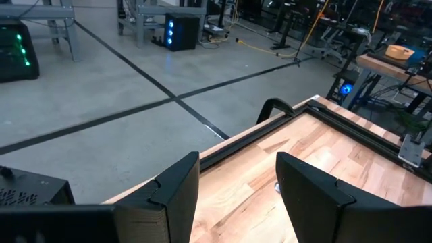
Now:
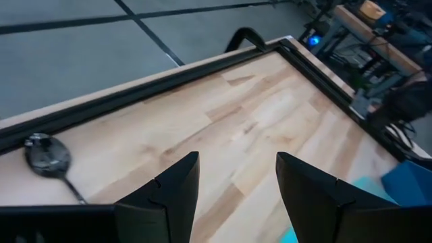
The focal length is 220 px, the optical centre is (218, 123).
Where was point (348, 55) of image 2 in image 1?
[389, 96]
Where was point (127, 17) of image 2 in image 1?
[169, 99]
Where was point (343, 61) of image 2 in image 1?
[384, 102]
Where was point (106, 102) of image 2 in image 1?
hidden
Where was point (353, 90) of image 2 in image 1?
[398, 137]
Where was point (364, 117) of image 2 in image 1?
[417, 165]
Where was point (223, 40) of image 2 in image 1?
[256, 105]
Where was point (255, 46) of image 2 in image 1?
[284, 113]
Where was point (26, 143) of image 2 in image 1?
hidden
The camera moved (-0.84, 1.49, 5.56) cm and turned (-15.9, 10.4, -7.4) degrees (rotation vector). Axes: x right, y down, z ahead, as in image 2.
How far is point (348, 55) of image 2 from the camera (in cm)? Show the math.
Match in image 1: (389, 96)
Lens distortion: small
Corrected for the turn = (389, 96) rotated by (15.9, -10.4, 7.4) degrees = (345, 57)
Disparity in x = 345 - 348 = -3 px, too small to triangulate
Depth ≈ 280.2 cm
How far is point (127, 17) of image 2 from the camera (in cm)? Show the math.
Match in image 1: (169, 99)
Lens distortion: small
Corrected for the turn = (169, 99) rotated by (15.9, -10.4, 7.4) degrees = (127, 20)
Disparity in y = 20 - 17 = 3 px, too small to triangulate
Depth ≈ 186.8 cm
